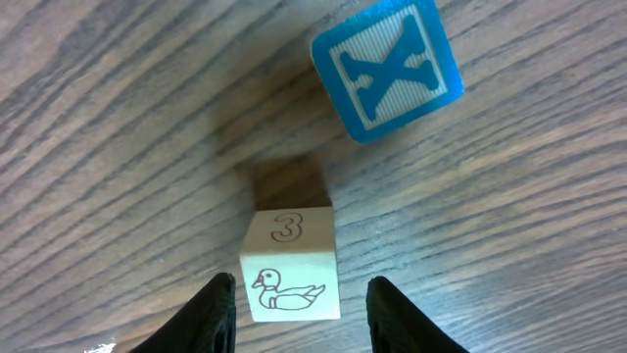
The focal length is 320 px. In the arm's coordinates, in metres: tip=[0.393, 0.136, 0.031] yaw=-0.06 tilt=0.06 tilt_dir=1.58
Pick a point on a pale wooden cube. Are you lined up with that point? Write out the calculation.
Pale wooden cube: pixel (288, 261)
Where the gripper would land: (310, 280)
Gap right in the picture ≈ -0.006 m
Gap up in the picture ≈ 0.007 m
Picture right, in the arm's axes = (cos(yaw), sin(yaw)) = (cos(-0.06), sin(-0.06)) = (0.998, -0.060)
Picture up, in the arm's axes = (-sin(yaw), cos(yaw)) = (0.060, 0.998)
Move = gap right × picture right + gap up × picture up = -0.006 × (0.998, -0.060) + 0.007 × (0.060, 0.998) = (-0.006, 0.007) m
New position = tip + move = (0.393, 0.136) + (-0.006, 0.007) = (0.387, 0.143) m
Distance to move = √((-0.006)² + 0.007²) = 0.009 m
Lined up (within 0.02 m)? 0.009 < 0.02, so yes
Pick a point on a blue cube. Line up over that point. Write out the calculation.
Blue cube: pixel (384, 60)
Where the gripper would land: (310, 280)
Gap right in the picture ≈ 0.017 m
Gap up in the picture ≈ 0.065 m
Picture right, in the arm's axes = (cos(yaw), sin(yaw)) = (cos(-0.06), sin(-0.06)) = (0.998, -0.060)
Picture up, in the arm's axes = (-sin(yaw), cos(yaw)) = (0.060, 0.998)
Move = gap right × picture right + gap up × picture up = 0.017 × (0.998, -0.060) + 0.065 × (0.060, 0.998) = (0.021, 0.064) m
New position = tip + move = (0.393, 0.136) + (0.021, 0.064) = (0.414, 0.200) m
Distance to move = √(0.021² + 0.064²) = 0.067 m
Lined up already (within 0.02 m)? 0.067 ≥ 0.02, so no
